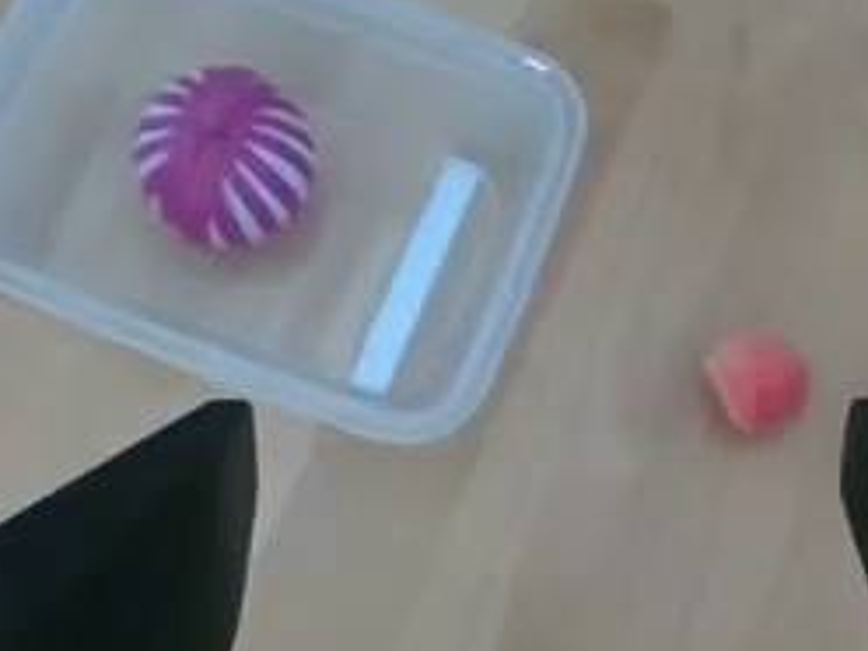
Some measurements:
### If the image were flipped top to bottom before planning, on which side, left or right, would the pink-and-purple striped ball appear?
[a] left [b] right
[a] left

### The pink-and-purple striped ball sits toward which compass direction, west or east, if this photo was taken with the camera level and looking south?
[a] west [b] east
[b] east

